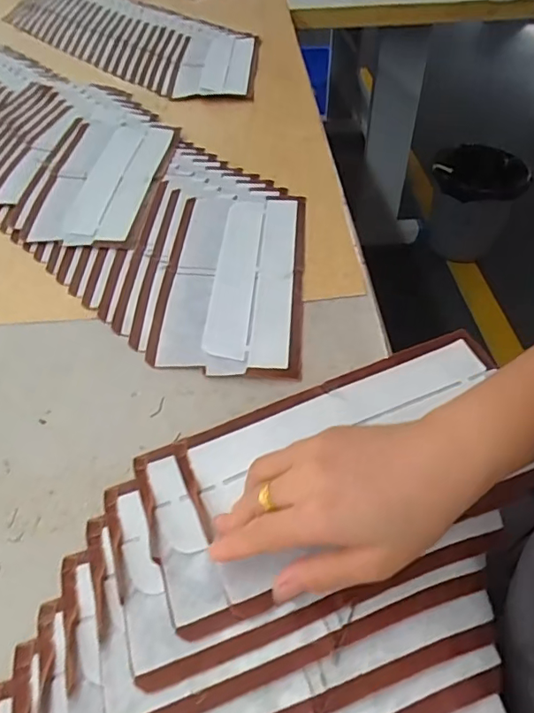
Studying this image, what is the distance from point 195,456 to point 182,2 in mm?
1032

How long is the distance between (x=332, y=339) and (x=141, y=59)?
0.639 m

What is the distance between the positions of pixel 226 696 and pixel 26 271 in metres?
0.404

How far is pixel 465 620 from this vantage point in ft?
0.899

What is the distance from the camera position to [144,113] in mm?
685

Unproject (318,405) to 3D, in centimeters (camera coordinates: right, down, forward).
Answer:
(3.7, 3.5, 37.0)

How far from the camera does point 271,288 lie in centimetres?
45.5

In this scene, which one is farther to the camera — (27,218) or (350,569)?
(27,218)

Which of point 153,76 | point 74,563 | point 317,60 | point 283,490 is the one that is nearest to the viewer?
point 283,490

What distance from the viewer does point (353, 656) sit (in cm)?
26.5

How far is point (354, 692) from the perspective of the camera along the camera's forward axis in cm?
25.6

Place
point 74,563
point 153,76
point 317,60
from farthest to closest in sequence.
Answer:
point 317,60 → point 153,76 → point 74,563

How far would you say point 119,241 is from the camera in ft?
1.643

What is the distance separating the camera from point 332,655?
26.5 cm

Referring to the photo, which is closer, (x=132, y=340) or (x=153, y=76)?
(x=132, y=340)

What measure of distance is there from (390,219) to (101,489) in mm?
1408

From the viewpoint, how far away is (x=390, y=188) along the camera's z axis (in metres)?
1.516

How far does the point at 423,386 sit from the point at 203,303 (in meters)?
0.196

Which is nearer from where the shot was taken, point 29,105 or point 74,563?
point 74,563

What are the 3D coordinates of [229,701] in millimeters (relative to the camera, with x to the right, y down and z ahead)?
(-19, 172, 256)

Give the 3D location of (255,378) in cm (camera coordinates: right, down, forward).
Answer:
(-0.9, 1.7, 39.8)

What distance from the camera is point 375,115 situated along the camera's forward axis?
4.491ft

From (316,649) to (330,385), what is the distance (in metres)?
0.173
